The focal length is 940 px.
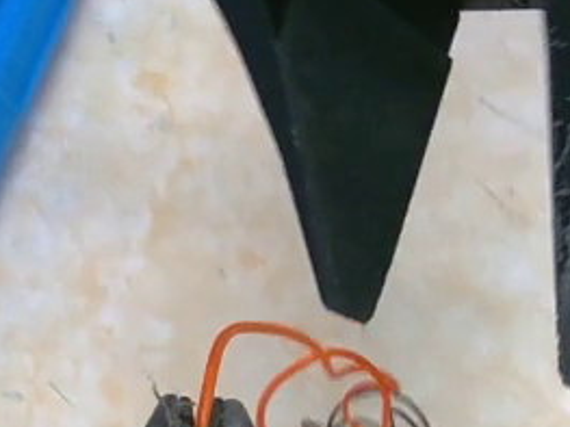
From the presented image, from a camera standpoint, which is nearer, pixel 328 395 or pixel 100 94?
pixel 328 395

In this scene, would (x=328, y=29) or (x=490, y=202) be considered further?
(x=490, y=202)

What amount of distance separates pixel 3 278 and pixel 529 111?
10.52 inches

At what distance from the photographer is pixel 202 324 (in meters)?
0.436

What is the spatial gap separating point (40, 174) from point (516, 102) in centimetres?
23.8

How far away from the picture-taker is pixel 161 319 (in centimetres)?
44.1

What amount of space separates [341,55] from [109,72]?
0.315 meters

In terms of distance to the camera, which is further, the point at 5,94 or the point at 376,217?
the point at 5,94

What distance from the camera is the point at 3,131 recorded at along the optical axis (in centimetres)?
45.5

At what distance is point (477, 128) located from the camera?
45.3 centimetres

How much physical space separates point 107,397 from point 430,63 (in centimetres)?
26.7

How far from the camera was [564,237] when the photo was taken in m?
0.161

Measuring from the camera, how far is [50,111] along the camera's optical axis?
0.494 metres

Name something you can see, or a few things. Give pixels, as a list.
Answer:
- orange wire [211, 373]

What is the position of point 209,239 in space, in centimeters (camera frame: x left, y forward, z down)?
(3.7, 45.2, 1.3)

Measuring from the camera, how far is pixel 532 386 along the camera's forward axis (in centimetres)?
40.4

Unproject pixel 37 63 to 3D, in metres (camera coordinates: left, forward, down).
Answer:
(0.125, 0.473, -0.075)

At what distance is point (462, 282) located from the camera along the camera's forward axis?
42.6 centimetres
